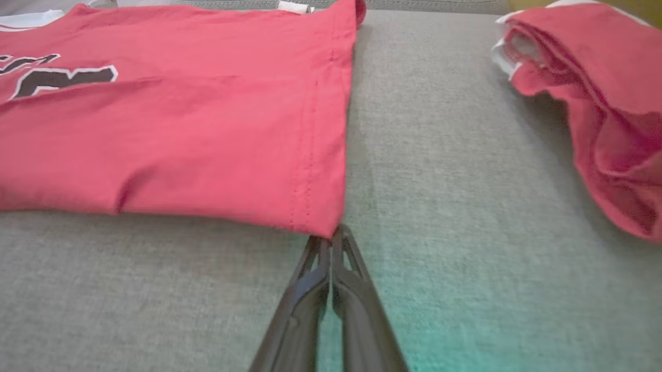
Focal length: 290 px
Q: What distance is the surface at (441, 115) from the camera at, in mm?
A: 167 mm.
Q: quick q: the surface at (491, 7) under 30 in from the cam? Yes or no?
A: yes
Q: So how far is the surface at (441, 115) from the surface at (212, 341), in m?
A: Just about 0.156 m.
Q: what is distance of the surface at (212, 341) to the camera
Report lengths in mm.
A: I'd estimate 95 mm.
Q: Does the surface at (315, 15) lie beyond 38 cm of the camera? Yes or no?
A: no
